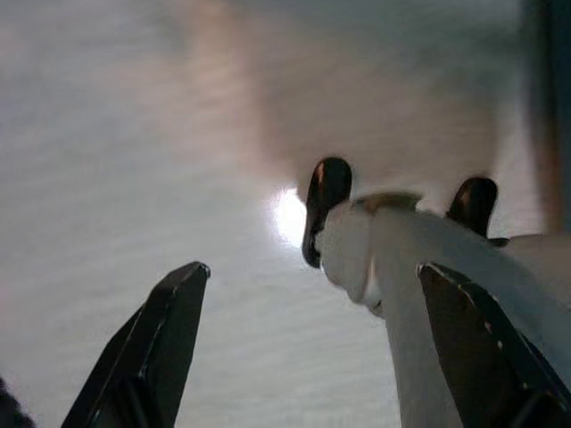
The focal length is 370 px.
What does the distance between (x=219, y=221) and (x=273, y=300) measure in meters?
0.179

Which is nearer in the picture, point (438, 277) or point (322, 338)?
point (438, 277)

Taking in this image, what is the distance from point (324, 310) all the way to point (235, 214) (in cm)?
24.6

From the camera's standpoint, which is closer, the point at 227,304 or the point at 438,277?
the point at 438,277

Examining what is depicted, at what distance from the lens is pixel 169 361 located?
8.0 centimetres

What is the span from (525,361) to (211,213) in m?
0.601

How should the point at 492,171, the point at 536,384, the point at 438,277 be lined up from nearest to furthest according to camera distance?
the point at 536,384 → the point at 438,277 → the point at 492,171

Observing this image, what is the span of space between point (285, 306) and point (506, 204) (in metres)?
0.434

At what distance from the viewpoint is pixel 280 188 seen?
0.633m

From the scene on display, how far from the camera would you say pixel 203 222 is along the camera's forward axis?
0.648 meters

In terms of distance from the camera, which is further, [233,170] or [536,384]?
[233,170]

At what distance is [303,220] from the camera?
651 millimetres

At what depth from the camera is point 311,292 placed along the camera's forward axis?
677 mm

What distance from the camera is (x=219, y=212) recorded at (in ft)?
2.115

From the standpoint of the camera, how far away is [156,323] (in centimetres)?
7.8

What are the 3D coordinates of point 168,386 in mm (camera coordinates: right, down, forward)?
(-26, 38, 80)

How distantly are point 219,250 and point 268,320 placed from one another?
0.544 ft

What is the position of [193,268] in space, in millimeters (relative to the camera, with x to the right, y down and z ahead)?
(-26, 16, 104)

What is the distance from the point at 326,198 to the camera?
61.3 centimetres

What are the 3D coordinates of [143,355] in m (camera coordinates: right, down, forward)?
(-0.028, 0.028, 0.072)

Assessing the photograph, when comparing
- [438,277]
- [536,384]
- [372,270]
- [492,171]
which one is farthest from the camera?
[492,171]

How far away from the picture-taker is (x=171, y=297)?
8.5 centimetres
